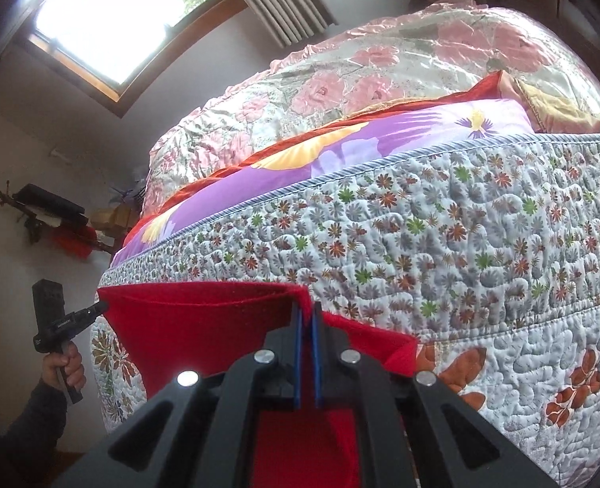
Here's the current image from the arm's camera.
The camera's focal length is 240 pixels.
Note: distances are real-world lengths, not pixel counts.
**Question:** How distant is pixel column 233, row 59 from pixel column 328, row 117?
**Answer:** Roughly 122.0 centimeters in a straight line.

**Question:** How distant is pixel column 250, row 158 from pixel column 459, row 224?
**Answer:** Roughly 68.9 centimeters in a straight line.

**Question:** How distant is pixel column 222, row 87 from pixel column 147, row 191?
**Answer:** Roughly 98.0 centimeters in a straight line.

**Question:** Depth to pixel column 328, row 117, please.
**Answer:** It's about 65.0 centimeters away.

**Question:** Estimate how far from the lens pixel column 233, row 59 is.
**Answer:** Depth: 127.1 centimeters.

